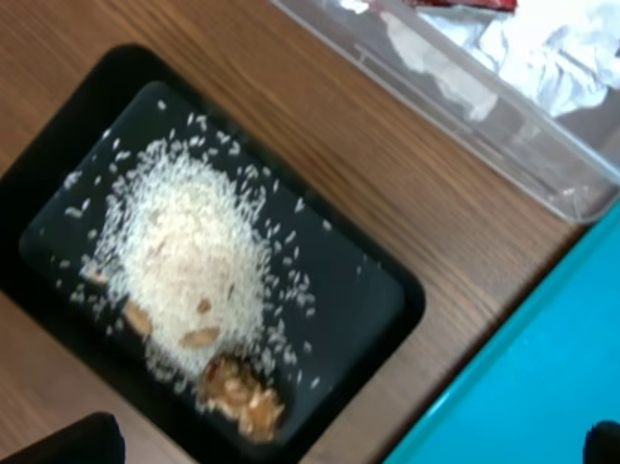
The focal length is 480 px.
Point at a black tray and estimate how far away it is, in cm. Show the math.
Pixel: (21, 232)
Edge pixels: (37, 137), (346, 402)
Apparent size = sqrt((346 - 37)^2 + (402 - 137)^2) = 407 px
Actual size ≈ 27.8 cm
Depth = focal length * actual size / apparent size = 480 * 27.8 / 407 = 32.8 cm
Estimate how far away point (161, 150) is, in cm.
35.0
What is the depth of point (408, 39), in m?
0.33
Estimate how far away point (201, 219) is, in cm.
34.7
